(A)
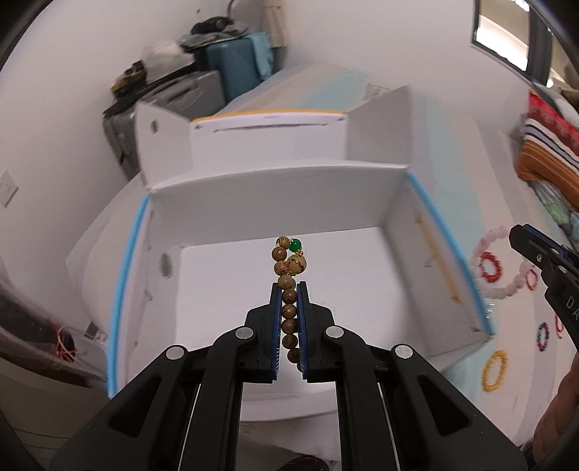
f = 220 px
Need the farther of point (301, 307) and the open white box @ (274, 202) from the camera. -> The open white box @ (274, 202)
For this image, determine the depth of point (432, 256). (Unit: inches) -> Around 8.8 inches
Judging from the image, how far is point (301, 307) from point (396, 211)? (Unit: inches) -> Around 10.4 inches
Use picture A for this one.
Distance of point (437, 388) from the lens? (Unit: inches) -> Around 1.7 inches
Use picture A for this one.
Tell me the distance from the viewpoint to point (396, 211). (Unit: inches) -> Around 11.7 inches
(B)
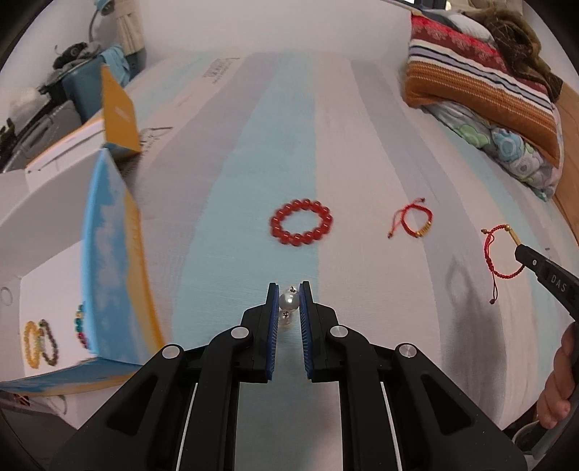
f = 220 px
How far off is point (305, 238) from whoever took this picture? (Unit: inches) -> Around 10.1 inches
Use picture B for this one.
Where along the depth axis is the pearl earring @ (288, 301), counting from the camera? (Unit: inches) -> Around 5.0 inches
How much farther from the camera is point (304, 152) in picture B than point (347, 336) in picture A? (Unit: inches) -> 11.7 inches
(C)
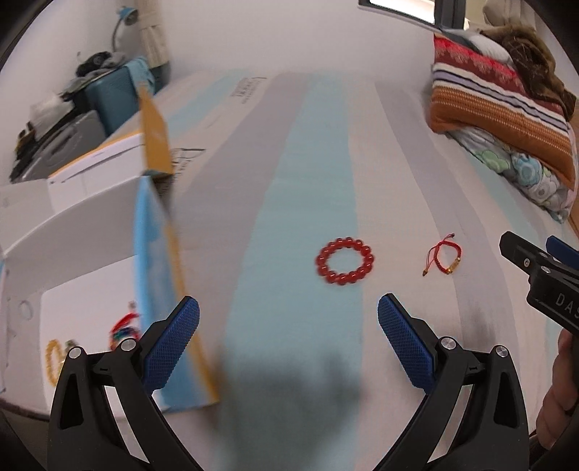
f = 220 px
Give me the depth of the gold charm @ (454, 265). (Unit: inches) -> Around 10.5 inches
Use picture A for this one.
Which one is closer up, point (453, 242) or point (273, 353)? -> Point (273, 353)
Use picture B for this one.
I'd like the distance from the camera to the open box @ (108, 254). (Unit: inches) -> Around 5.5 inches
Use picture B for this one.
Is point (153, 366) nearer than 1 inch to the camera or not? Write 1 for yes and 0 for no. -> 0
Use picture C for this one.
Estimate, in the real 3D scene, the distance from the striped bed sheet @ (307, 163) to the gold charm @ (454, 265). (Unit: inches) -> Around 12.8 inches
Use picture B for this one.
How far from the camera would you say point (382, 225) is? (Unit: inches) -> Around 11.1 inches
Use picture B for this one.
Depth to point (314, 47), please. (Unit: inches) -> Around 29.5 inches
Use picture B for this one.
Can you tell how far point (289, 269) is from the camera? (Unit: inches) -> Around 9.5 inches
